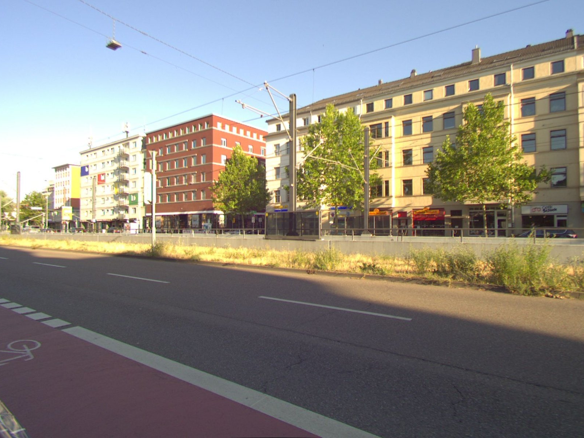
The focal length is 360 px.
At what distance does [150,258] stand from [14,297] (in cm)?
699

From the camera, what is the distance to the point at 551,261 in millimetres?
7683

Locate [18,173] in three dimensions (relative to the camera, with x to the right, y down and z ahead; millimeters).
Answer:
(-29087, -4698, 37494)

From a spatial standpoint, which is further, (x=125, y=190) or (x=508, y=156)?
(x=125, y=190)

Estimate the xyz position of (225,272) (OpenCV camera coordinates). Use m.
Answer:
(-2.00, 1.55, 10.85)

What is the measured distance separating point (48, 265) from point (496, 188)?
3242cm

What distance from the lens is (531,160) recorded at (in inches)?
1400

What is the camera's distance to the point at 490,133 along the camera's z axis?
31134 millimetres

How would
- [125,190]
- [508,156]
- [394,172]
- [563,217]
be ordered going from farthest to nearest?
[125,190] > [394,172] > [563,217] > [508,156]

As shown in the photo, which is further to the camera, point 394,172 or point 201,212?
point 201,212

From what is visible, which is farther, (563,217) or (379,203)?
(379,203)

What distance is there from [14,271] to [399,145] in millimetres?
39427

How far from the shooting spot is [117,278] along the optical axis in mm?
9931

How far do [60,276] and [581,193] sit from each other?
39.2m

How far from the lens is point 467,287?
304 inches

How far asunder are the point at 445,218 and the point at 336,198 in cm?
1185

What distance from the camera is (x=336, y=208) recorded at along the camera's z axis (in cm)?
4080

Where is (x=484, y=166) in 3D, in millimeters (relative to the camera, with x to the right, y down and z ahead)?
(15677, -4133, 30382)

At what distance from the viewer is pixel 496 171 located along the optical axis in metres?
29.8

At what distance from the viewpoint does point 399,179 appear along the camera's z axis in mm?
43076

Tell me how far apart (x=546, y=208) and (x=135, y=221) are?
7055 cm

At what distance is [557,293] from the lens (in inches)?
270

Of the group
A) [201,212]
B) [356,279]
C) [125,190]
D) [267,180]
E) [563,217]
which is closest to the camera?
[356,279]
